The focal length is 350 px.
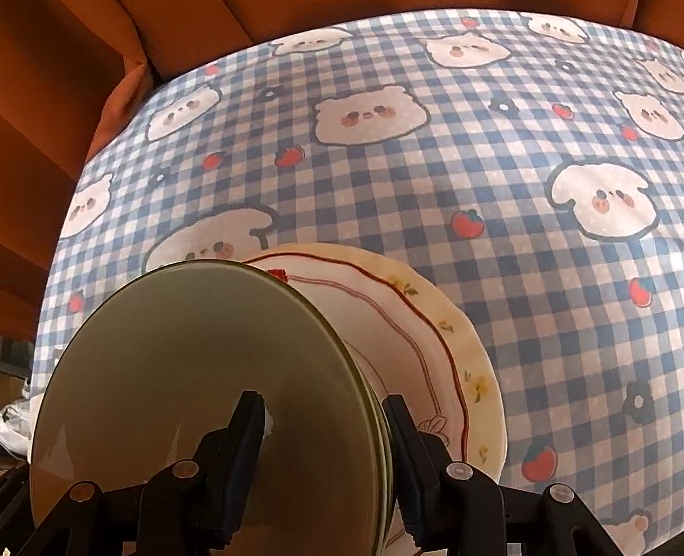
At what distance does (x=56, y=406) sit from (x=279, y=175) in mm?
232

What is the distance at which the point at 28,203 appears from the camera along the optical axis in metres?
0.426

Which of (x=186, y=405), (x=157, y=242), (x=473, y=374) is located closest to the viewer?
(x=186, y=405)

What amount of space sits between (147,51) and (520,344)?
511 millimetres

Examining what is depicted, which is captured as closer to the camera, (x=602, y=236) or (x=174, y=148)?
(x=602, y=236)

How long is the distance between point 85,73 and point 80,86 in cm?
2.3

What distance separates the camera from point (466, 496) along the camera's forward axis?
0.206ft

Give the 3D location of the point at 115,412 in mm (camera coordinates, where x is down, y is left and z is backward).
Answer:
(50, 87, -107)

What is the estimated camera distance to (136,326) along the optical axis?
0.354 feet

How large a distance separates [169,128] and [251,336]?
1.164 feet

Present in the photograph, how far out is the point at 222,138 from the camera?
31.3cm

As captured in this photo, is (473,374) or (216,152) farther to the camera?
(216,152)

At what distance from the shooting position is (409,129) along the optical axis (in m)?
0.273

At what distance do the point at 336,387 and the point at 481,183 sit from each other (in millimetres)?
212

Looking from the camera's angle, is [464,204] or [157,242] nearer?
[464,204]

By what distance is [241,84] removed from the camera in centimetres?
35.2

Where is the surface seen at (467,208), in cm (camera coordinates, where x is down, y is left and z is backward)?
(-4.9, -8.8, -23.3)

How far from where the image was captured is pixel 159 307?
4.21 inches

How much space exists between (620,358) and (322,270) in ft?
0.652

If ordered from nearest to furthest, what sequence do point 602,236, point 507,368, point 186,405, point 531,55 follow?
point 186,405
point 507,368
point 602,236
point 531,55

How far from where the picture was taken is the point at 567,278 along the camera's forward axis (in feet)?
0.654

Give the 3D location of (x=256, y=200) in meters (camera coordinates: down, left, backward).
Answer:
(-0.063, 0.067, -0.270)

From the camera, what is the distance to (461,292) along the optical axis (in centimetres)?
20.9
